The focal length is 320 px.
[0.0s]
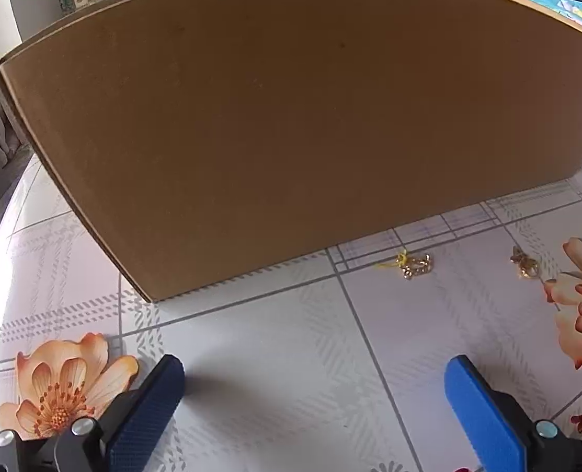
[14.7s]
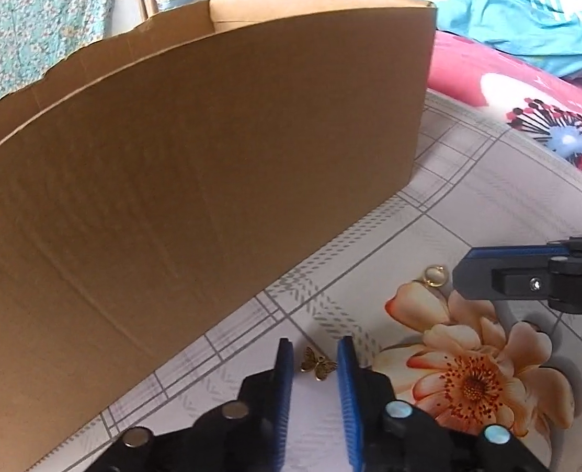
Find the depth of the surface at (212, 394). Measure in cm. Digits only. 11.6
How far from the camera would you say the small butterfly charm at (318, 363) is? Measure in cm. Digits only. 12.1
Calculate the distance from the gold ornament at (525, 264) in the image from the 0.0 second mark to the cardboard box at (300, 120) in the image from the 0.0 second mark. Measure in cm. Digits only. 13.2
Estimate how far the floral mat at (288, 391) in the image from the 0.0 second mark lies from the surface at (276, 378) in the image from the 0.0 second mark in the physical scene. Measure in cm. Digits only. 0.7
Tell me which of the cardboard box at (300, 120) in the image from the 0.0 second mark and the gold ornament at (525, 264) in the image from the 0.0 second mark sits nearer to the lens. cardboard box
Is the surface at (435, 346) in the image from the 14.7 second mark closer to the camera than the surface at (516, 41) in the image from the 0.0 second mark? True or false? false
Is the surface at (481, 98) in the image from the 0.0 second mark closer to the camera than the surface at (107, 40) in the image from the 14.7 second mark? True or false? true
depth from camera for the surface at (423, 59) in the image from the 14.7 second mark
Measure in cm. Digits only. 12.3
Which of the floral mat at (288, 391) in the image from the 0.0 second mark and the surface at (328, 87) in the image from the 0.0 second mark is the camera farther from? floral mat at (288, 391) in the image from the 0.0 second mark
